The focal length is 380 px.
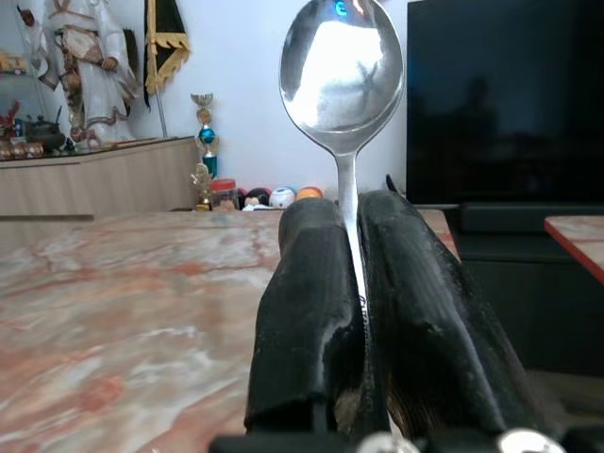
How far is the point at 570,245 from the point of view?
0.62m

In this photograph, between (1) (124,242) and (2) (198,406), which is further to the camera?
(1) (124,242)

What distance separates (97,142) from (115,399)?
1.23m

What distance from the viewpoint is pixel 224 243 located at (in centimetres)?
72.3

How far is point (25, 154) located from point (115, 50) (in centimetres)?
48.0

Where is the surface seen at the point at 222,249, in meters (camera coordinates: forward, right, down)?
(0.687, -0.144, 0.050)

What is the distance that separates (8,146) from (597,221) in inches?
61.79

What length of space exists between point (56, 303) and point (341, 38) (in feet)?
1.89

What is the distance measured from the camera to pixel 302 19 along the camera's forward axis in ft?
0.36

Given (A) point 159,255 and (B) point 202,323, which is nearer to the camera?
(B) point 202,323

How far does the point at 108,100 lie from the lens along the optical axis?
135.3 cm

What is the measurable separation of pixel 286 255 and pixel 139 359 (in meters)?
0.38

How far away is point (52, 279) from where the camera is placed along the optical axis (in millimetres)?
617

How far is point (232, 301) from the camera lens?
19.27 inches

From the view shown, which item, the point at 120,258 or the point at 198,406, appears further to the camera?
the point at 120,258

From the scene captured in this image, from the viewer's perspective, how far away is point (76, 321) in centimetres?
47.3

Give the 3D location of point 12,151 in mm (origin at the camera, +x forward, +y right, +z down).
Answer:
(1163, -894, -219)

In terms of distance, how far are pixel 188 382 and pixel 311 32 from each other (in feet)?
1.07

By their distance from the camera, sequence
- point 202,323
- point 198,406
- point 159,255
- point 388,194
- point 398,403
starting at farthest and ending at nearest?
point 159,255 → point 202,323 → point 198,406 → point 388,194 → point 398,403

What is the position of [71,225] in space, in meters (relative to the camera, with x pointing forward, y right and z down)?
(1.120, -0.687, 0.009)

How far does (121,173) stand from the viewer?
116.8cm

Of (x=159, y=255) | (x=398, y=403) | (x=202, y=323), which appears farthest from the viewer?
(x=159, y=255)

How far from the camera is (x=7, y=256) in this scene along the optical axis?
774 mm
